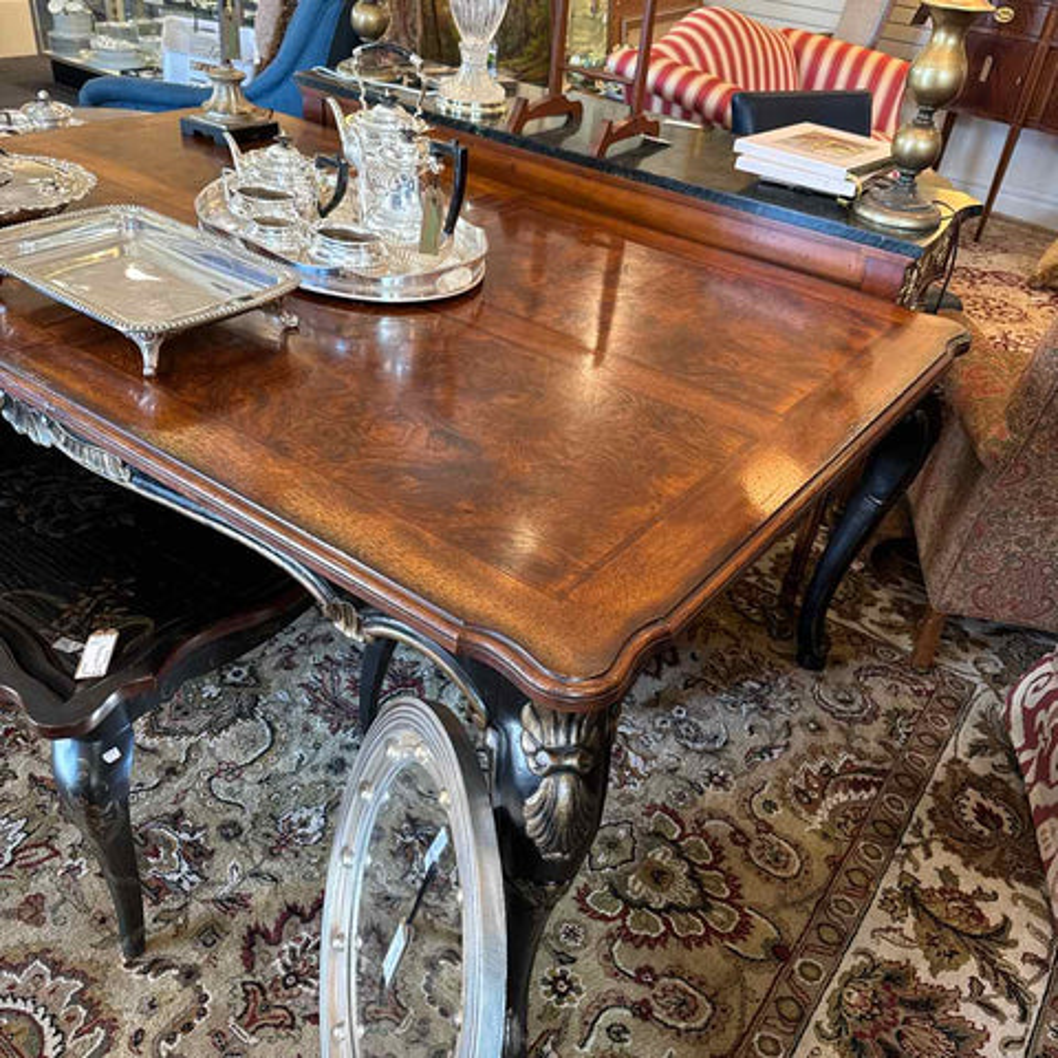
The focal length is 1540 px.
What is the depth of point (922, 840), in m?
2.400
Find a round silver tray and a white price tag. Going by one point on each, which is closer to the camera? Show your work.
Round silver tray: at (364, 281), depth: about 215.1 cm
White price tag: at (395, 953), depth: about 184.2 cm
Depths: 184.2 < 215.1
Closer to the camera: white price tag
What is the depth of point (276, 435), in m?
1.816
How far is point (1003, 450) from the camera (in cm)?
253.3
